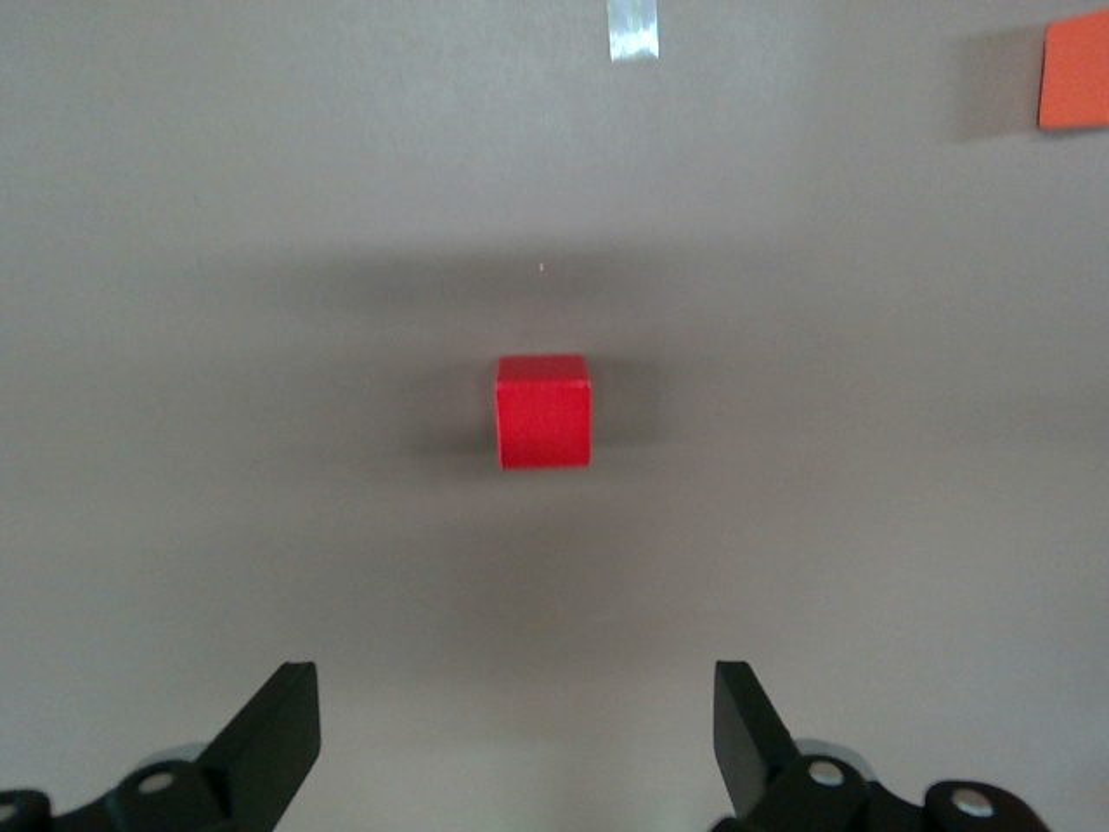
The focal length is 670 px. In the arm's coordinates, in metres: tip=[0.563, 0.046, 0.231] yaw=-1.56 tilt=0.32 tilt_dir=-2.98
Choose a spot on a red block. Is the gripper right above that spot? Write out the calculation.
Red block: at (544, 411)
Where the gripper would land: (518, 399)
Gap right in the image ≈ 0.013 m
Gap up in the image ≈ -0.006 m
Image right, in the arm's axes = (cos(yaw), sin(yaw)) = (cos(-1.56), sin(-1.56)) = (0.011, -1.000)
Image up, in the arm's axes = (-sin(yaw), cos(yaw)) = (1.000, 0.011)
Move = gap right × image right + gap up × image up = 0.013 × (0.011, -1.000) + (-0.006) × (1.000, 0.011) = (-0.006, -0.013) m
Goal = tip + move = (0.563, 0.046) + (-0.006, -0.013) = (0.557, 0.033) m
Distance to move = √((-0.006)² + (-0.013)²) = 0.014 m
Lined up (within 0.02 m)? 0.014 < 0.02, so yes
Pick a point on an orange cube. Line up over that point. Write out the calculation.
Orange cube: at (1075, 75)
Where the gripper would land: (518, 399)
Gap right in the image ≈ 0.279 m
Gap up in the image ≈ 0.145 m
Image right, in the arm's axes = (cos(yaw), sin(yaw)) = (cos(-1.56), sin(-1.56)) = (0.011, -1.000)
Image up, in the arm's axes = (-sin(yaw), cos(yaw)) = (1.000, 0.011)
Move = gap right × image right + gap up × image up = 0.279 × (0.011, -1.000) + 0.145 × (1.000, 0.011) = (0.148, -0.277) m
Goal = tip + move = (0.563, 0.046) + (0.148, -0.277) = (0.711, -0.231) m
Distance to move = √(0.148² + (-0.277)²) = 0.314 m
Lined up to begin with (within 0.02 m)? 0.314 ≥ 0.02, so no
